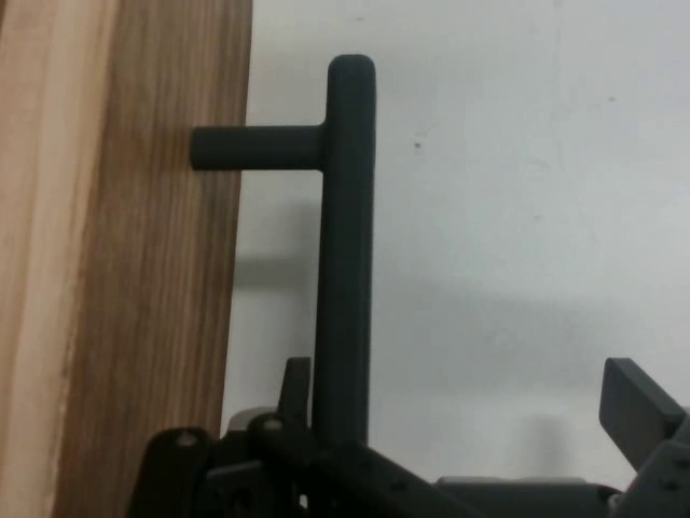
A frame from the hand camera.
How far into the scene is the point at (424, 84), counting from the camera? It's 27.7 cm away.
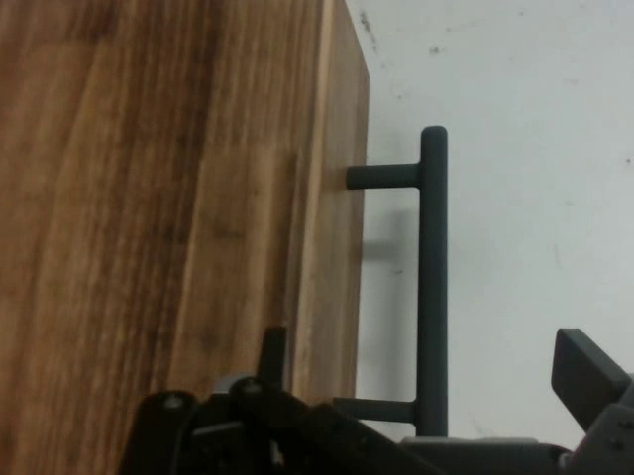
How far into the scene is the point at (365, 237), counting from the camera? It's 40.2 cm away.
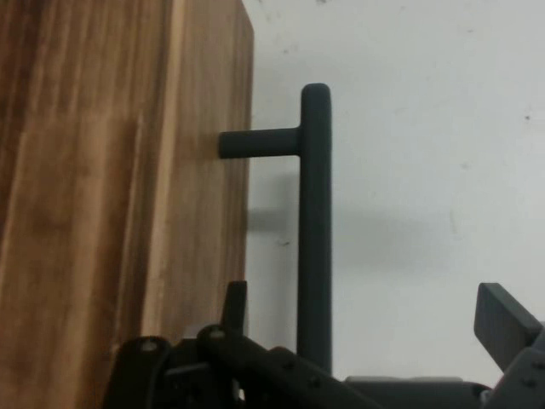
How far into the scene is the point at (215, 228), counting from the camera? It's 25.1 cm away.
